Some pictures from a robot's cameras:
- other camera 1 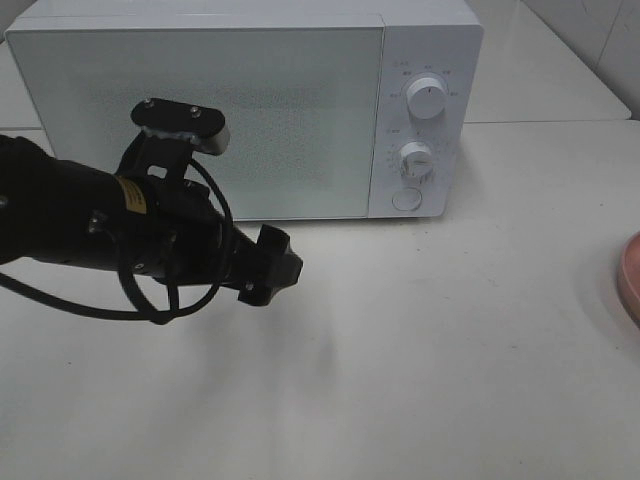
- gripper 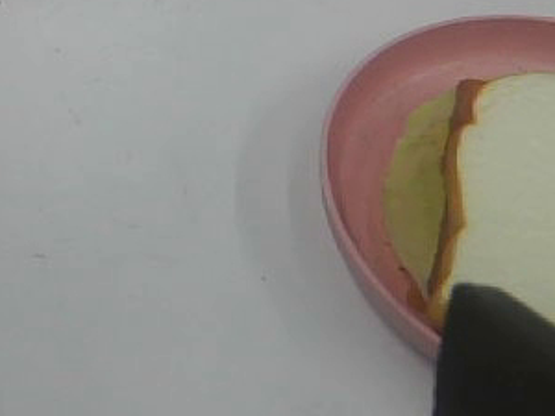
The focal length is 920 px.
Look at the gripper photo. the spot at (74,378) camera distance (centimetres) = 38.0
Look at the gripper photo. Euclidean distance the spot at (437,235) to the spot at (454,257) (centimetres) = 3.0
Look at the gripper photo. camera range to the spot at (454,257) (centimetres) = 37.3
